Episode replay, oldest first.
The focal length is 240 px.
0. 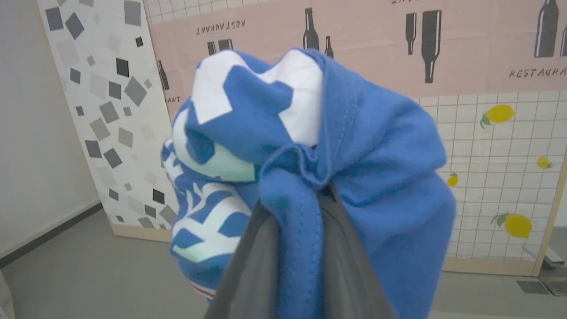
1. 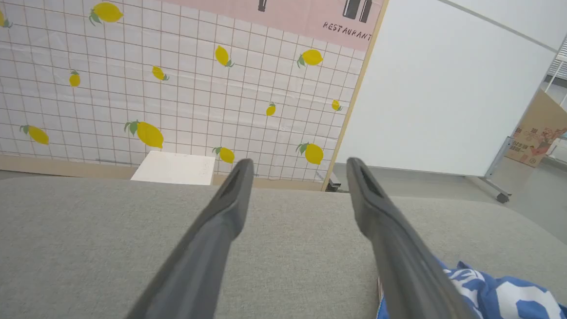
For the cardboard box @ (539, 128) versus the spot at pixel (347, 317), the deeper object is the cardboard box @ (539, 128).
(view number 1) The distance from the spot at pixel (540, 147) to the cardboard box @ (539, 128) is 0.165 m.
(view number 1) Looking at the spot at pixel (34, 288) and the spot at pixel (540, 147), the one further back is the spot at pixel (540, 147).
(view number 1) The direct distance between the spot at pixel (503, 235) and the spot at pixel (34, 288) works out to 0.648 m.
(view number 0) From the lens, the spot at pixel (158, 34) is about 0.721 m away.
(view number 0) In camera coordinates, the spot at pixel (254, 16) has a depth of 0.634 m.
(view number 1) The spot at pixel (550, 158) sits 2.050 m from the camera.
